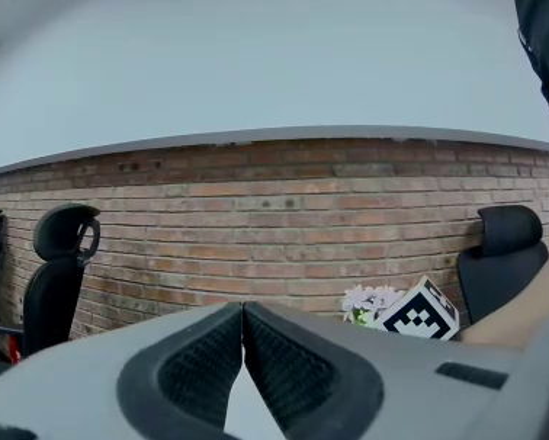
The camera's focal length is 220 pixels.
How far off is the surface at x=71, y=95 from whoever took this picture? 723 mm
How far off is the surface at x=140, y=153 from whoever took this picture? 833 mm
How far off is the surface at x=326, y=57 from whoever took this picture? 683 mm
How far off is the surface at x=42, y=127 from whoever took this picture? 722 mm
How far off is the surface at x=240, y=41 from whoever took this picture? 700 mm
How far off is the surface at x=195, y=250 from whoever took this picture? 795 mm
